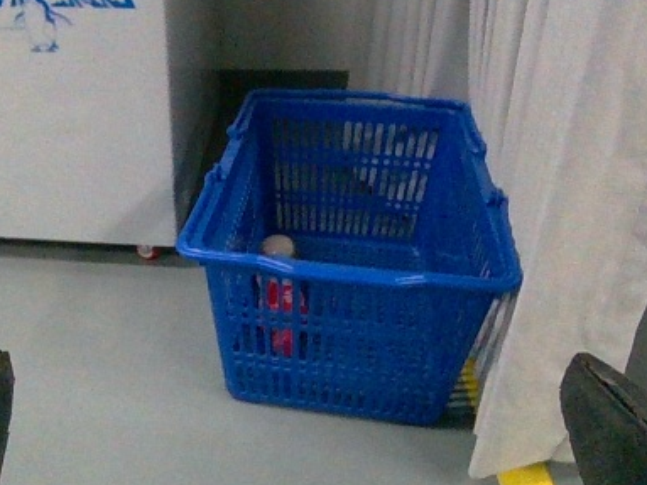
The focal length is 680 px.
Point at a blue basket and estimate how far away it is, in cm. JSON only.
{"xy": [364, 326], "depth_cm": 70.7}
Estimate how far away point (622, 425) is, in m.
0.086
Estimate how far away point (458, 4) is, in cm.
87.9
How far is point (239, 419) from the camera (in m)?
0.793
